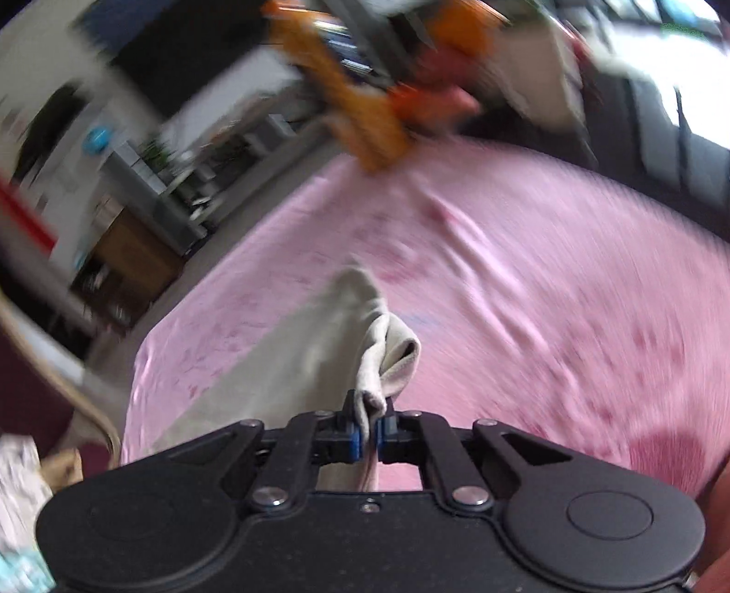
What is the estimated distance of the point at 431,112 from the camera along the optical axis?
0.40 m

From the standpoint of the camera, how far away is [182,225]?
206.7cm

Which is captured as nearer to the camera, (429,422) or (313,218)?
(429,422)

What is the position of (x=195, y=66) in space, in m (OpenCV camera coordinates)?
(-1.093, -1.510, 1.657)

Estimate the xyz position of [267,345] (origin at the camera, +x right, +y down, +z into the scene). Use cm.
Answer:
(-9.8, 4.9, 33.6)

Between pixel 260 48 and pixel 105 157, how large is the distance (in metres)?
1.27

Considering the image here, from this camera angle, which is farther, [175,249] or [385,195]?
[175,249]

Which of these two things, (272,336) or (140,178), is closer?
(272,336)

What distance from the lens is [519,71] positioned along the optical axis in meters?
0.30

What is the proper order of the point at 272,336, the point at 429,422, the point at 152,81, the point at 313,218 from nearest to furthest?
the point at 429,422 < the point at 272,336 < the point at 313,218 < the point at 152,81

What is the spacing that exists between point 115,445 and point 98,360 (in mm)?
2839

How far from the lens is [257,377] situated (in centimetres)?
31.0

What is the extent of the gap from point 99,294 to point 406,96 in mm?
2493

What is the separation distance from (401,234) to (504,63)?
9.64 inches

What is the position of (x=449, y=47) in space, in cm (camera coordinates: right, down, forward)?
(11.7, -35.8, 38.5)

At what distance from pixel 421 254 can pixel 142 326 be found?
2.33m

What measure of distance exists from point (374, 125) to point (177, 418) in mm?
449

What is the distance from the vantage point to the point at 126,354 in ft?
6.33

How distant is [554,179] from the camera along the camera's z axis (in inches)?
11.08

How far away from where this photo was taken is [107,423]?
0.45 metres

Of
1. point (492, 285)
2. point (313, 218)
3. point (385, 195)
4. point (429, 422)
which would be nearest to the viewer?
point (429, 422)

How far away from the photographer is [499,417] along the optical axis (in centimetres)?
18.3

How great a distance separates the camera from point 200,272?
1.88m
